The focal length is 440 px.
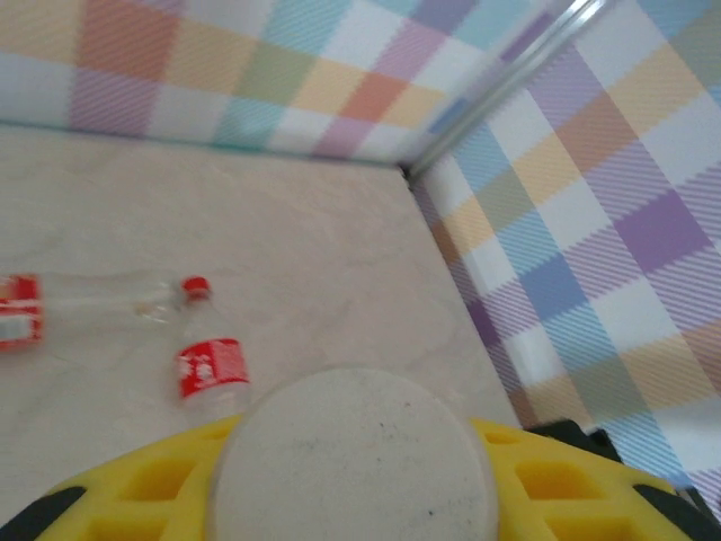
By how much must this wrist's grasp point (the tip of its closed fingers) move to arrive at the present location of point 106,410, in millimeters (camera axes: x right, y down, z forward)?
(-224, 90, 303)

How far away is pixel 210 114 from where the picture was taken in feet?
1.917

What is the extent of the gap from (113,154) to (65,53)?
0.114 meters

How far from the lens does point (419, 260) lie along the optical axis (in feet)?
2.498

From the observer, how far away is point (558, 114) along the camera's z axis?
2.299 feet

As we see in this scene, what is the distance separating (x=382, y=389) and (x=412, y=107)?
738mm

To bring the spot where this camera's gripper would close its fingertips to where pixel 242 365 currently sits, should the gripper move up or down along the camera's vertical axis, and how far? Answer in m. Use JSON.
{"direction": "down", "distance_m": 0.057}

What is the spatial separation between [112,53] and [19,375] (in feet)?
1.086

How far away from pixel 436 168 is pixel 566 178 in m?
0.261

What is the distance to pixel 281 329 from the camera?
1.768 ft

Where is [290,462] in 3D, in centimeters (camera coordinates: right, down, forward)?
(-0.9, 2.7, 6.4)

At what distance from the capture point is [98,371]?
16.00 inches

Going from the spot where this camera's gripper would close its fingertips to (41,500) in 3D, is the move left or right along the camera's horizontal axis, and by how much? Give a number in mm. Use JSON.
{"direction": "left", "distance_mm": 44}

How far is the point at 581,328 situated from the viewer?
69.7cm

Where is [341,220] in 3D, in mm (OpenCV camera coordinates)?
(-19, -81, 695)

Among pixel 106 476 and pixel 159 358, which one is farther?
pixel 159 358

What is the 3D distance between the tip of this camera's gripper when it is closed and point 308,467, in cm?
3.1

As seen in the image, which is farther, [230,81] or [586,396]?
[586,396]

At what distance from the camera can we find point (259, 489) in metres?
0.061

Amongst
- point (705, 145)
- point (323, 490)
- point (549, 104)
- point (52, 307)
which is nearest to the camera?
point (323, 490)

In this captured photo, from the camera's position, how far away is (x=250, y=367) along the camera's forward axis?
1.618 feet

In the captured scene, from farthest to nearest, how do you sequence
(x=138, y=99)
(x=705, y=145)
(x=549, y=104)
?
(x=549, y=104)
(x=705, y=145)
(x=138, y=99)

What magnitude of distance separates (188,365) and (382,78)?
484 mm

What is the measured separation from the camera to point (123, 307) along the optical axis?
411 millimetres

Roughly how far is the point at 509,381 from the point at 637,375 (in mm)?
211

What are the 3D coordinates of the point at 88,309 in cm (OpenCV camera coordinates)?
(-23.2, 3.3, 38.4)

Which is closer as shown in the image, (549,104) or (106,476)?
(106,476)
